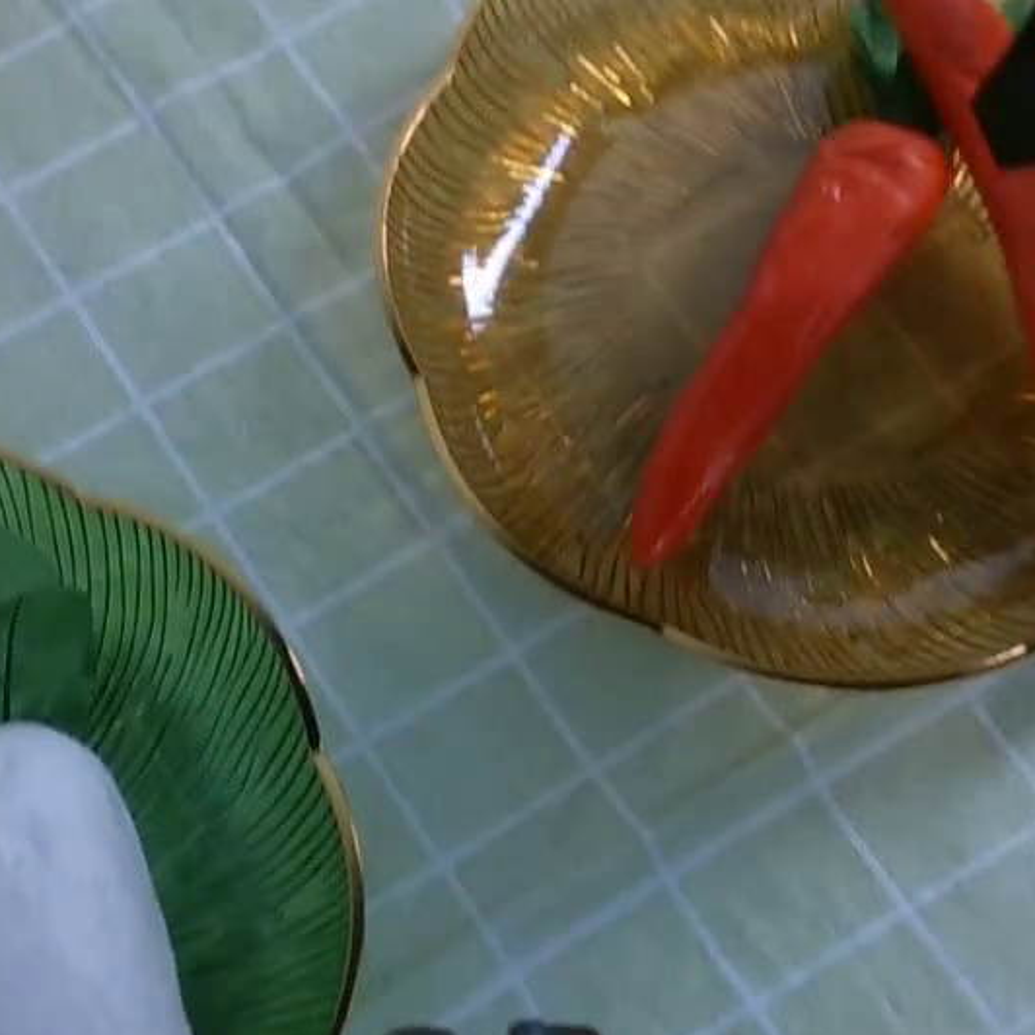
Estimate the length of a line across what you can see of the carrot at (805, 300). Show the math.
Physical size ≈ 13.7 cm
Opposite edges: (645, 567), (908, 129)
Apparent size = sqrt((908 - 645)^2 + (567 - 129)^2) = 511 px
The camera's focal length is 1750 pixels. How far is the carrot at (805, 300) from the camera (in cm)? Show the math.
Depth = focal length * physical size / apparent size = 1750 * 13.7 / 511 = 46.9 cm
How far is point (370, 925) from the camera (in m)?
0.453
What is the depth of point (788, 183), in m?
0.509
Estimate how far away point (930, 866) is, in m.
0.460
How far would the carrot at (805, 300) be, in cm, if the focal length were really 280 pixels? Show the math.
Depth = focal length * physical size / apparent size = 280 * 13.7 / 511 = 7.5 cm
